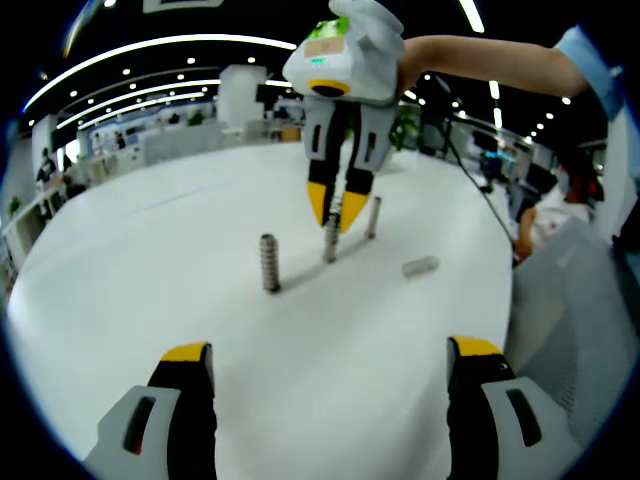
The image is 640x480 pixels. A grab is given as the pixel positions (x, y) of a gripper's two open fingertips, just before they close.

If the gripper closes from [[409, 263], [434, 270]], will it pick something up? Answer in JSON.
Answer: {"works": false, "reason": "slips"}

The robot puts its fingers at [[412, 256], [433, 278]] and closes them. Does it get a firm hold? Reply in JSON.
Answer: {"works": true}

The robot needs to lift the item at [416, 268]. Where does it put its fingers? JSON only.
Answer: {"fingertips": [[414, 259], [430, 275]]}

